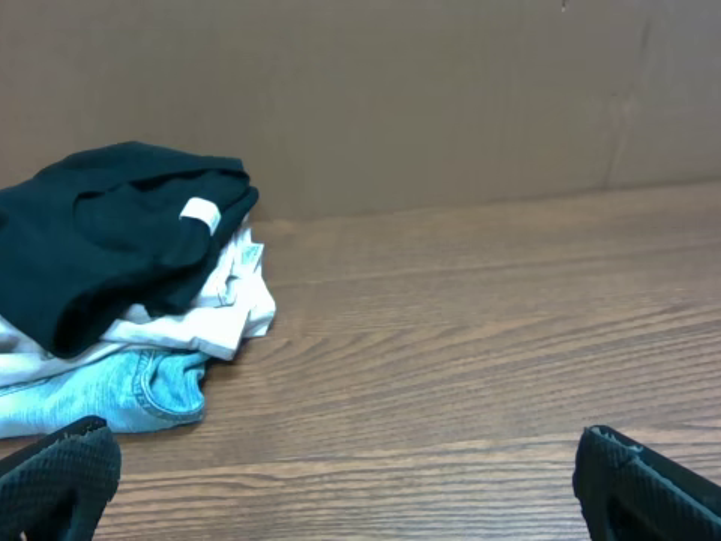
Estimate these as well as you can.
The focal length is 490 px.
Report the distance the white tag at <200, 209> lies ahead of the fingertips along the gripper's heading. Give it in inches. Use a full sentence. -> Ignoring sideways offset, the white tag at <200, 209> is ahead of the fingertips along the tool axis by 12.2 in.
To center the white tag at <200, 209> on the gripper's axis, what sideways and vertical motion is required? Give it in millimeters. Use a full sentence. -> In the gripper frame, pointing the fingers straight at the white tag at <200, 209> calls for a shift of 120 mm left and 58 mm down.
